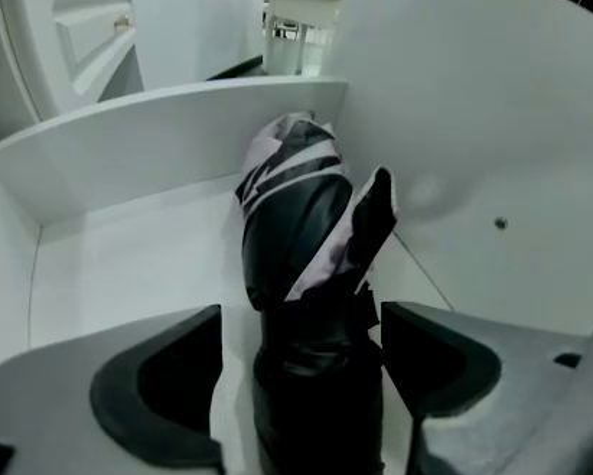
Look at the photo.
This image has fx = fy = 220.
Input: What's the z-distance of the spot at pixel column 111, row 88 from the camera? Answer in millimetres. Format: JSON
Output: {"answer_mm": 444}
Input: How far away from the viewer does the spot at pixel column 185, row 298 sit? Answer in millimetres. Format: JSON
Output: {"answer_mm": 139}
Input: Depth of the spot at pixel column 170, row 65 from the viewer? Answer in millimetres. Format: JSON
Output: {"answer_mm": 960}
